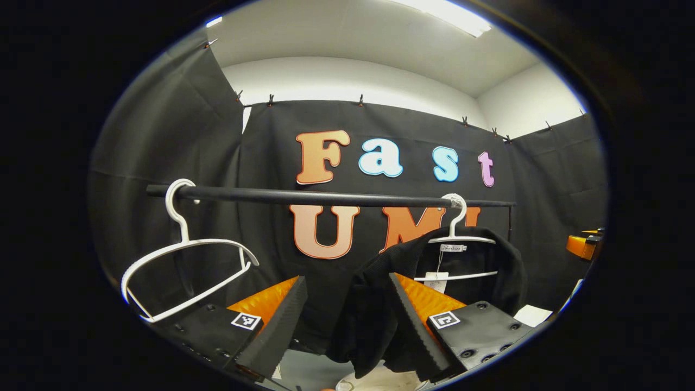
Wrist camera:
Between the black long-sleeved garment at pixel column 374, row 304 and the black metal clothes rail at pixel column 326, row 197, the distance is 28 centimeters.
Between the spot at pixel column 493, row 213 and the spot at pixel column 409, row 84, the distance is 193 centimeters.
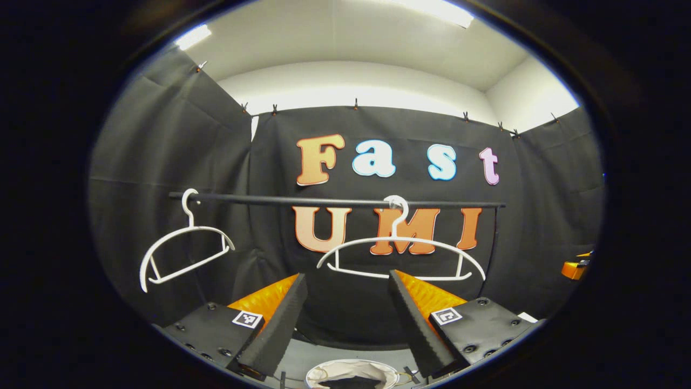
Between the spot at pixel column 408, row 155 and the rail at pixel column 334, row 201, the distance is 78 centimeters.
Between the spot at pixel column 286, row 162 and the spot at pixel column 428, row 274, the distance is 114 centimeters.
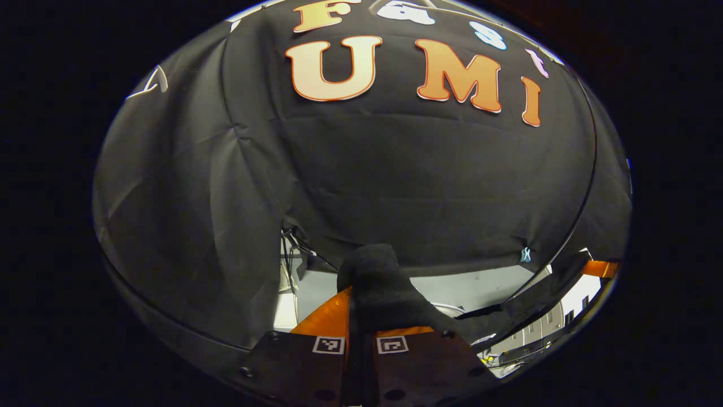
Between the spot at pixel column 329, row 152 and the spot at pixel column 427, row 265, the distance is 97 centimeters.
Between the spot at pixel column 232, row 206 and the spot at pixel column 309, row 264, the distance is 70 centimeters.
